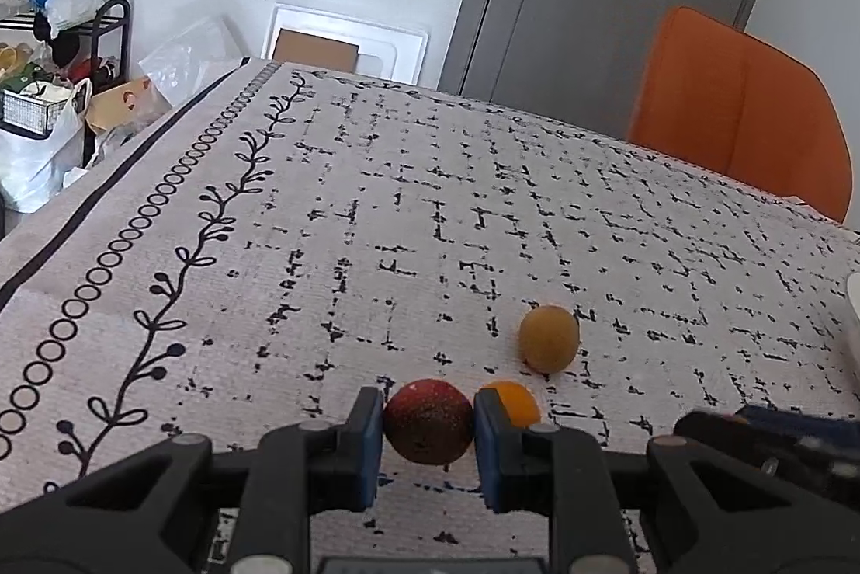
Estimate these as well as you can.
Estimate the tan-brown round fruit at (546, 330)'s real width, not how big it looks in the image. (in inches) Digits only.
1.0

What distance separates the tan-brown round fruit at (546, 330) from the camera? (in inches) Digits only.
9.0

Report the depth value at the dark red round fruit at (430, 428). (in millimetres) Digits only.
134

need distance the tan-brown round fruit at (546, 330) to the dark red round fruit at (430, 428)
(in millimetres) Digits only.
105

